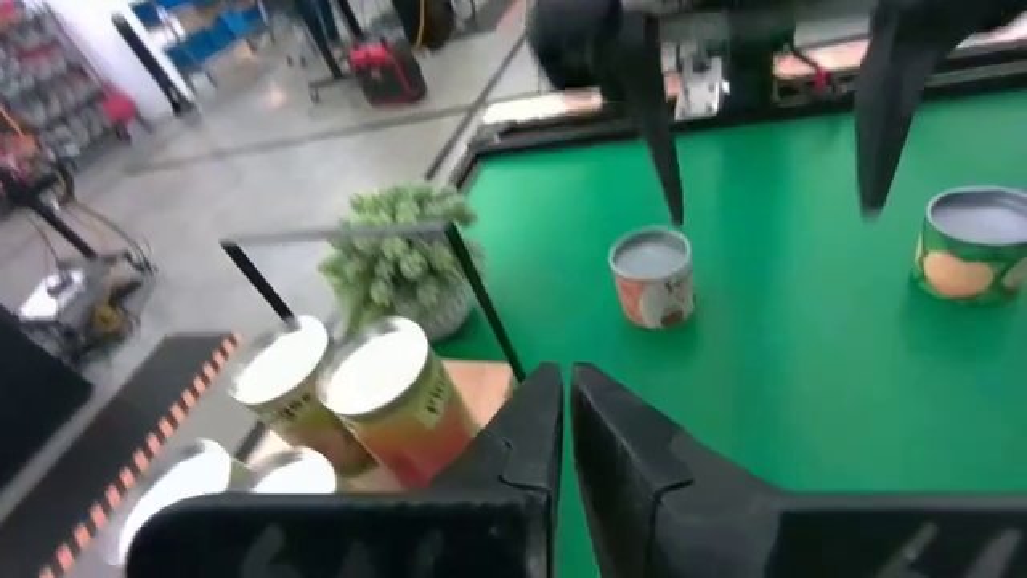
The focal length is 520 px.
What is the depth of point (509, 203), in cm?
64.9
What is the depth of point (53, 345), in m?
2.412
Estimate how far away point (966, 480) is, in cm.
28.0
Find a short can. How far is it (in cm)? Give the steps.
Pixel: (652, 276)
Opposite edges: (648, 227), (653, 328)
Size in pixels = √((653 - 648)² + (328 - 227)²) = 101 px
Actual size ≈ 8.4 cm
Depth = focal length × actual size / size in pixels = 520 × 8.4 / 101 = 43.2 cm
